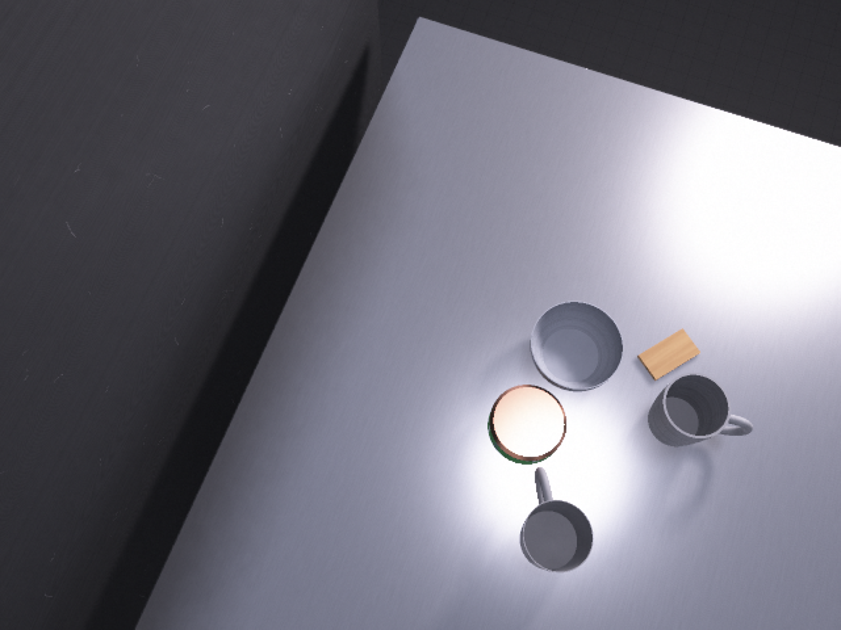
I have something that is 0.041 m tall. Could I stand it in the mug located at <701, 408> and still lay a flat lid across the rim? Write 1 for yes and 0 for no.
1

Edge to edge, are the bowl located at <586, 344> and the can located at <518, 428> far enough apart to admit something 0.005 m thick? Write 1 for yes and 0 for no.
1

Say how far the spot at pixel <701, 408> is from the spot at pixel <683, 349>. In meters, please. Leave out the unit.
0.074

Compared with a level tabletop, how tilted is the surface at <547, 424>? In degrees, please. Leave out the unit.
0

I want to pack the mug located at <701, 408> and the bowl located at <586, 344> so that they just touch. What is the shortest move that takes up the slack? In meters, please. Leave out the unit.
0.051

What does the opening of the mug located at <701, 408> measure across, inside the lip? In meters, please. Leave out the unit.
0.065

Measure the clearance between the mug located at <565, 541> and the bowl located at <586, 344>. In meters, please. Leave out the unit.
0.091

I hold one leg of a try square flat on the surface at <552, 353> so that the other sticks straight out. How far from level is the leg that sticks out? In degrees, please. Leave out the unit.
90

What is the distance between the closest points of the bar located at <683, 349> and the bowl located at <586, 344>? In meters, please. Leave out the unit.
0.035

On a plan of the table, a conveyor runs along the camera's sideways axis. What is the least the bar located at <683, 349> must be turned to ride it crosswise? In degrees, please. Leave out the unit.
59

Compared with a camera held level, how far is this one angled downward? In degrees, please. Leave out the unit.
71

